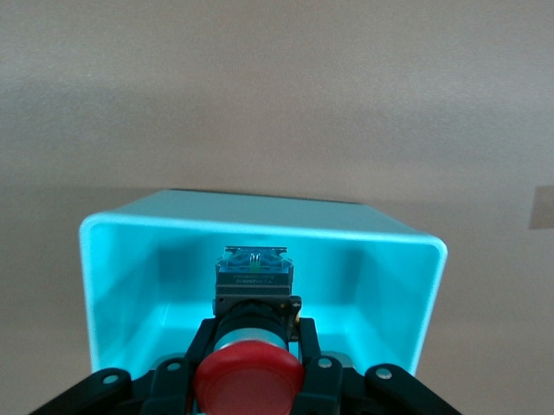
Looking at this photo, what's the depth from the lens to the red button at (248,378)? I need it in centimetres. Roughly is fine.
It's 11 centimetres away.
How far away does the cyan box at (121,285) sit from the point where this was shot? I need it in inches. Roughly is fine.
It's roughly 7 inches from the lens.
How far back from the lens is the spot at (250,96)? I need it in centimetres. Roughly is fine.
18 centimetres from the camera.
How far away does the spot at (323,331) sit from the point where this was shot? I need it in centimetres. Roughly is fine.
Roughly 23 centimetres from the viewpoint.
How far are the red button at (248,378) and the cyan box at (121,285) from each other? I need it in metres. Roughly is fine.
Around 0.09 metres.
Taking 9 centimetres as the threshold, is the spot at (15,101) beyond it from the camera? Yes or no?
Yes
